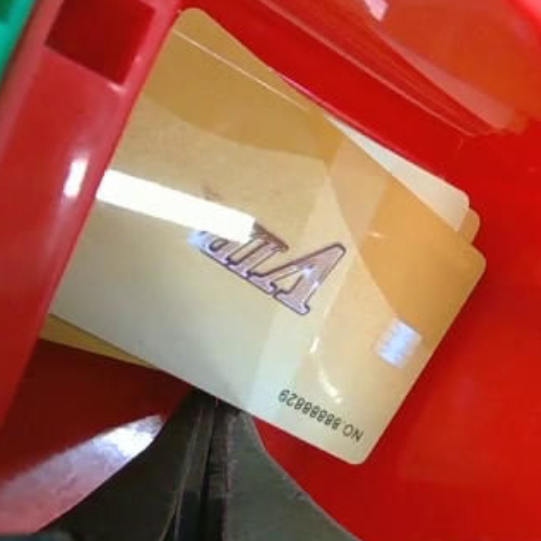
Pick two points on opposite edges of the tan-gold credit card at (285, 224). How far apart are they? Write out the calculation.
Real size: about 5.4 cm
Edge pixels: (196, 386), (339, 128)
Apparent size = sqrt((339 - 196)^2 + (386 - 128)^2) = 295 px
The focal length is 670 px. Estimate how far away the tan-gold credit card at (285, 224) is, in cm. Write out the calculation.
Depth = focal length * real size / apparent size = 670 * 5.4 / 295 = 12.3 cm
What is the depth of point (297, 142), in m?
0.119
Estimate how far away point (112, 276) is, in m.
0.111
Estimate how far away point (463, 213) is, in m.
0.141
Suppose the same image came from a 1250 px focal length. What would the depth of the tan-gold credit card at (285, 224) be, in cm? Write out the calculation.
Depth = focal length * real size / apparent size = 1250 * 5.4 / 295 = 22.9 cm
